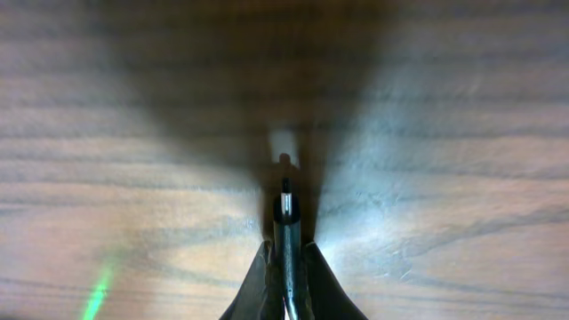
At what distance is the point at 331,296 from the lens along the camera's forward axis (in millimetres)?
60

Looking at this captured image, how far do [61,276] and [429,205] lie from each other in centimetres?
15.5

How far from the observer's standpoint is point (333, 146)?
0.063 meters

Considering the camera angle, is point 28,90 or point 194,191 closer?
point 28,90

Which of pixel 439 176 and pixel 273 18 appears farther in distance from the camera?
pixel 439 176

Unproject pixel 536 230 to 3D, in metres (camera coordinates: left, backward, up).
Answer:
(-0.074, -0.082, -0.021)

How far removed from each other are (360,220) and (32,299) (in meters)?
0.187

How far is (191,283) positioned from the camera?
12.7 cm

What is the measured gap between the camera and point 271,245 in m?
0.092

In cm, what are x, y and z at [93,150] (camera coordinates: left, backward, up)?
(4.5, -6.8, 0.2)

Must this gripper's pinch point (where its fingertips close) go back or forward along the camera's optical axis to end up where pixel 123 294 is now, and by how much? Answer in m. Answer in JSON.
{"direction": "forward", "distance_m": 0.050}

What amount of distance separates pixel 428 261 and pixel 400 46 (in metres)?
0.082

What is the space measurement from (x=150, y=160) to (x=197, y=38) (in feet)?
0.114

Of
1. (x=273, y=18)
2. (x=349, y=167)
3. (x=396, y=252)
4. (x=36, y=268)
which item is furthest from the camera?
(x=36, y=268)

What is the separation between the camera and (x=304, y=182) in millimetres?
73

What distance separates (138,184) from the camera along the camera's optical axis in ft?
0.252

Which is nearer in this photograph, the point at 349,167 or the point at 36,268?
the point at 349,167

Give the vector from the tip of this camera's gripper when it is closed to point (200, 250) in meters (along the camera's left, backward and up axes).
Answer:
(0.029, -0.008, 0.002)

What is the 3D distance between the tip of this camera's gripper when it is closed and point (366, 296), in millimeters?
56

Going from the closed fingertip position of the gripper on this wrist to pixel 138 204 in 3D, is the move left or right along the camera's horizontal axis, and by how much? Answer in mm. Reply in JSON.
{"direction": "left", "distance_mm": 42}

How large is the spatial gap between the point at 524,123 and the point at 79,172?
4.02 inches

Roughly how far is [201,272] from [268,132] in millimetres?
82

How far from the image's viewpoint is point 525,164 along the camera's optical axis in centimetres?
6.4

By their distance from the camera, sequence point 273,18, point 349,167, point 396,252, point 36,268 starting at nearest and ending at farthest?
point 273,18 < point 349,167 < point 396,252 < point 36,268

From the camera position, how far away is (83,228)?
0.096m

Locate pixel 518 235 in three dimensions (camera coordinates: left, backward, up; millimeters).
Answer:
(-70, -85, -23)

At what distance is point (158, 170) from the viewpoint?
72mm
